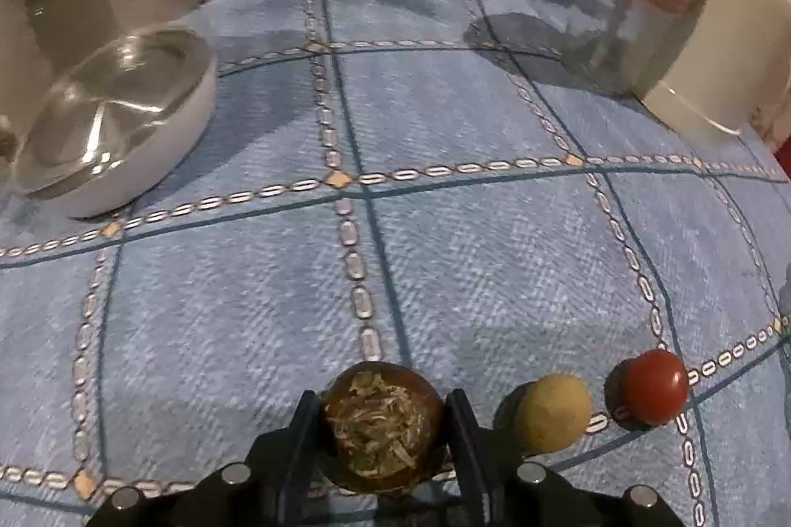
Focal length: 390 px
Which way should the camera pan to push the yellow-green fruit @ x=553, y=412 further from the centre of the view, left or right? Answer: Left
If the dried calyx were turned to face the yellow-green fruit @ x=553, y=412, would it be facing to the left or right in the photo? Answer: Right
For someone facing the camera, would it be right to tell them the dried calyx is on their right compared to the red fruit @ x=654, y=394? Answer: Yes
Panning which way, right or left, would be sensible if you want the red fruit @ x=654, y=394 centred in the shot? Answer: Right
